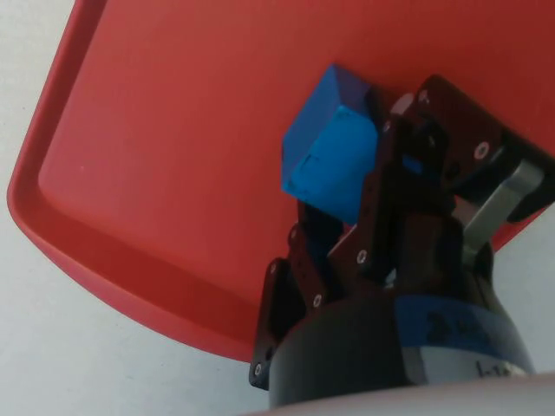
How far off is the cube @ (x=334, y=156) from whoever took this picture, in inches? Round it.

9 in

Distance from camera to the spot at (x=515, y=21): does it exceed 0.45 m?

no

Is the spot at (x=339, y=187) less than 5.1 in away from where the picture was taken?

no

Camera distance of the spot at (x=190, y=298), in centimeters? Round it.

34 cm

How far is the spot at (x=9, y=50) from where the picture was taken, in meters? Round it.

0.27 m

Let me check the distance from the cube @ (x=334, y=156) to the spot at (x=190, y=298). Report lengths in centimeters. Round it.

16 cm

